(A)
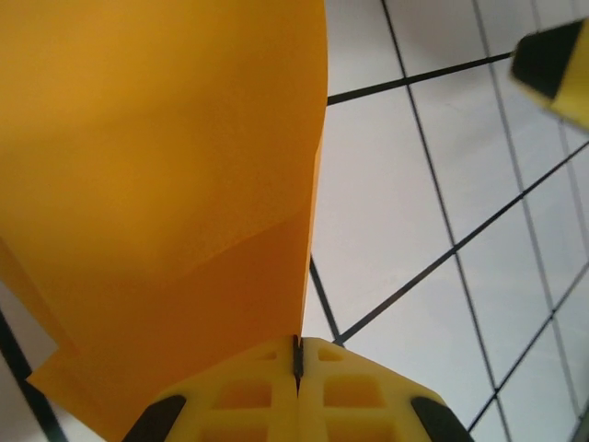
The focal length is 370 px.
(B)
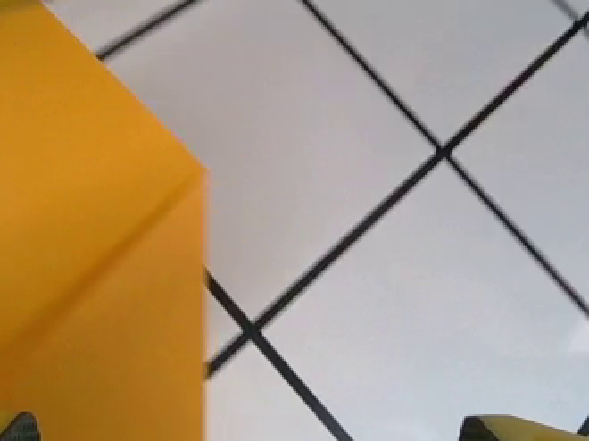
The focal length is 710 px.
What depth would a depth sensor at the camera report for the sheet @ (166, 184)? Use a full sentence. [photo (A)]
As far as I can tell, the sheet @ (166, 184) is 12.4 cm from the camera.
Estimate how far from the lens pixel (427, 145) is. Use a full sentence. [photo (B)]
In camera coordinates, pixel (427, 145) has a depth of 26.1 cm.
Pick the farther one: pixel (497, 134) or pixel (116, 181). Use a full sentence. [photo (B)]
In terms of distance to the camera, between pixel (497, 134) and pixel (116, 181) the larger belongs to pixel (497, 134).
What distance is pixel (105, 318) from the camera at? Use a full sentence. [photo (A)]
Pixel (105, 318) is at a depth of 10.9 cm.
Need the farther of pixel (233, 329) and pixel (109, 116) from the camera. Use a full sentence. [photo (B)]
Out of pixel (233, 329) and pixel (109, 116), the one further from the camera is pixel (233, 329).
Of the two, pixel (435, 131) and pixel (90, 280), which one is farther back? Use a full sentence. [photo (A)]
Of pixel (435, 131) and pixel (90, 280), the camera is farther from pixel (435, 131).
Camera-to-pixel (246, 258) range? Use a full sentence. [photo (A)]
The depth of pixel (246, 258) is 13.9 cm.
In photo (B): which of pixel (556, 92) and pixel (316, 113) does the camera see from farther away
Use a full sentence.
Seen from the camera, of pixel (556, 92) and pixel (316, 113) the further one is pixel (556, 92).
